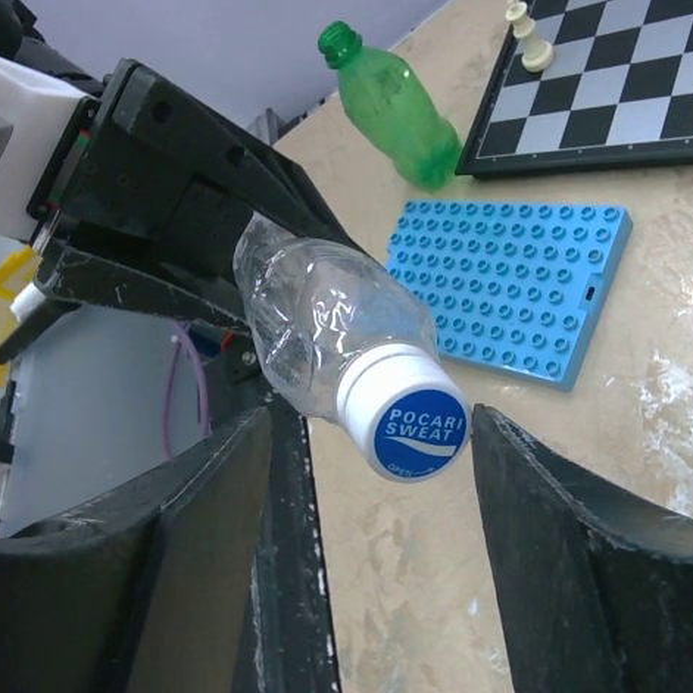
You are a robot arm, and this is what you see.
Would the chessboard at (664,75) be right of centre in a horizontally flipped copy of this image? no
Scanning the photo from top to bottom, do you reach the white cap at (402,409) before the green bottle at (386,103)? no
With only a small cloth at hand, which would be harder to cover completely, the green cap at (340,41) or the green bottle at (386,103)? the green bottle
To make the white cap at (402,409) as far from the camera as the green cap at (340,41), which way would the white cap at (402,409) need to move, away from the camera or toward the camera? away from the camera
